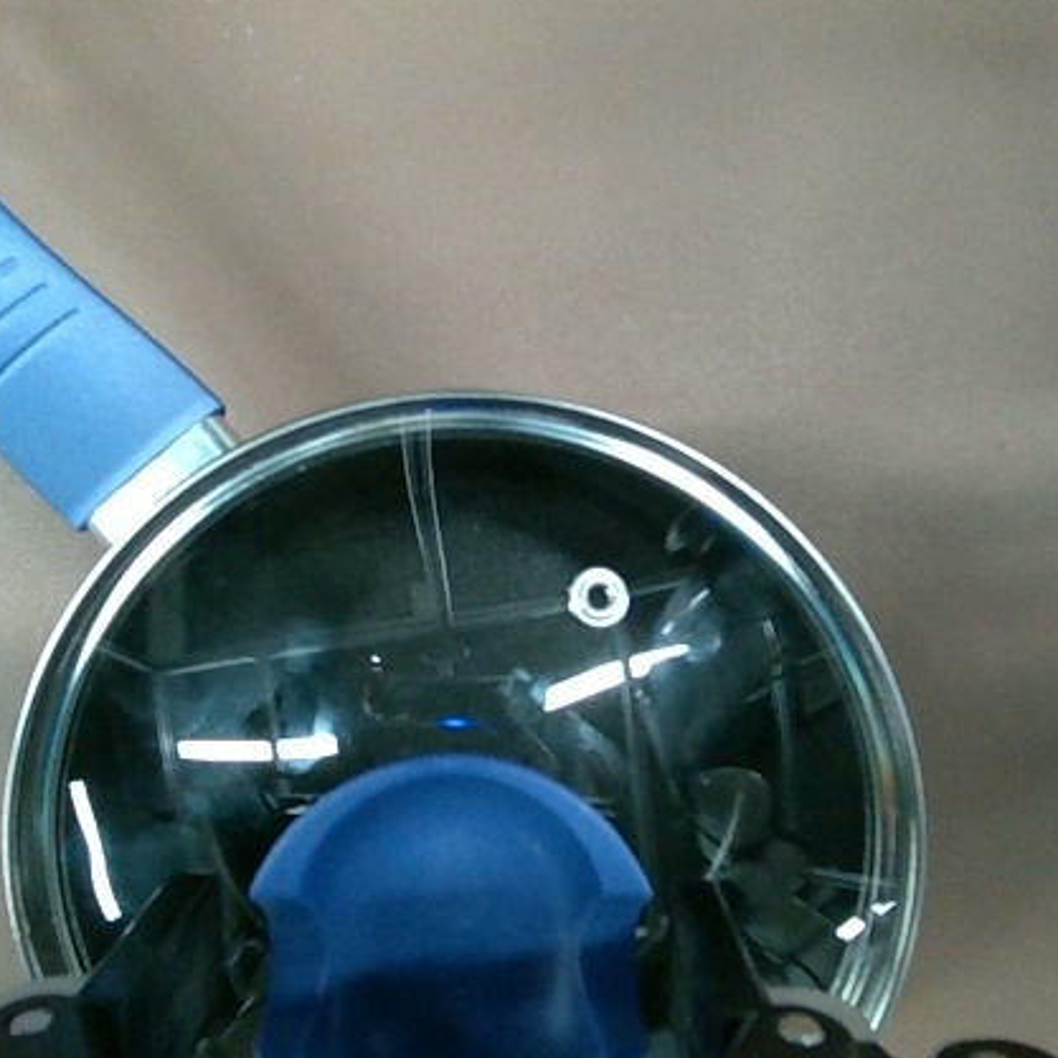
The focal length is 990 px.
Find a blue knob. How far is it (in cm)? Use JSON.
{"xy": [455, 1028], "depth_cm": 14.3}
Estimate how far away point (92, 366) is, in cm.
18.1
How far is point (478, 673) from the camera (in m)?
0.176
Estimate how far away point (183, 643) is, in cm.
18.5
